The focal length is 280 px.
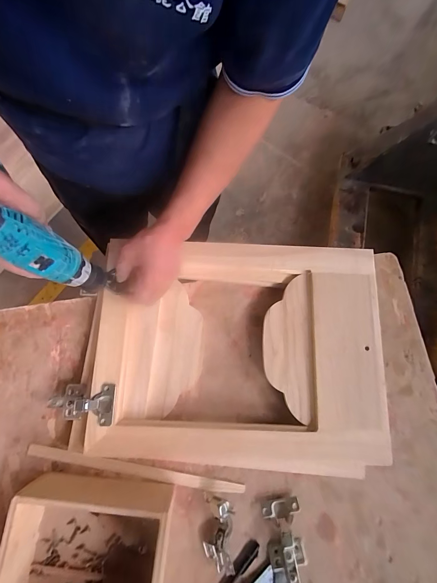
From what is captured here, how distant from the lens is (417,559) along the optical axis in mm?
442

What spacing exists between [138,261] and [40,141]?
7.62 inches

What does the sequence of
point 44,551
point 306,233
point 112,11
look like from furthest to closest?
point 306,233 → point 44,551 → point 112,11

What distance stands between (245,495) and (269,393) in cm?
16.3

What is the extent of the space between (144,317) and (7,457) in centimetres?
31.4

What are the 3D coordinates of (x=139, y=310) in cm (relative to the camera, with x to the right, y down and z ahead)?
(-13.9, 3.3, 49.2)

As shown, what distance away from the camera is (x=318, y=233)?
4.413 feet

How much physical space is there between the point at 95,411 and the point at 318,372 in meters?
0.365

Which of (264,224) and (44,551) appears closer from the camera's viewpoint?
(44,551)

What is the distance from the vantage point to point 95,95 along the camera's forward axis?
0.862 feet

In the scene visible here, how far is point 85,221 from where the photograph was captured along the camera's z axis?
0.581 metres

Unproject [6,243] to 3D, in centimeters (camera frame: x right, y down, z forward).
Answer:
(-20.8, -4.7, 27.5)

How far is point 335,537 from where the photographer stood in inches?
17.82

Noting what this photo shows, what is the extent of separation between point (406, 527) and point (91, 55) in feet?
2.427

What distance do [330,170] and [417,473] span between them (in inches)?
56.84

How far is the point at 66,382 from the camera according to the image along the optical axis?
0.487 meters

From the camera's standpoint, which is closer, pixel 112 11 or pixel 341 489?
pixel 112 11

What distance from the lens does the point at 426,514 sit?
45.7 centimetres

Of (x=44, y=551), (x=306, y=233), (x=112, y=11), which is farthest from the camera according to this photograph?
(x=306, y=233)

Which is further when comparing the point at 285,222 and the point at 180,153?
the point at 285,222

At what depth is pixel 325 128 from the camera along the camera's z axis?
1.587 metres

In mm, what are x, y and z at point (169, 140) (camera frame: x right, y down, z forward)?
(-71, -216, 402)

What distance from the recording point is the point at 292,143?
1564 mm
